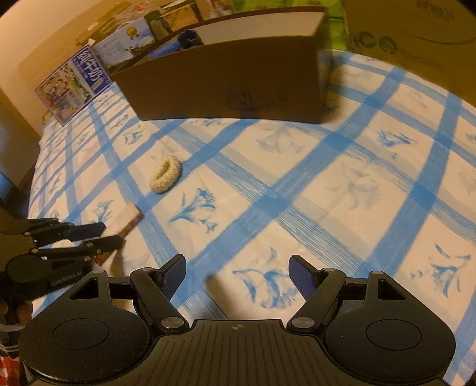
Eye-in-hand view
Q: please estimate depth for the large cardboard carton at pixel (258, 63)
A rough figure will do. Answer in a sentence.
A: The large cardboard carton at pixel (258, 63) sits about 212 millimetres away.
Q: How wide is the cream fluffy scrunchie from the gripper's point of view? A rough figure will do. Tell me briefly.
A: Best guess: 50 millimetres.
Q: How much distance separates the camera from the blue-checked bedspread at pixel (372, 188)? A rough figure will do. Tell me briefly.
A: Close to 189 millimetres.
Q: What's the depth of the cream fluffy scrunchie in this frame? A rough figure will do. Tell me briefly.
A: Looks like 256 millimetres.
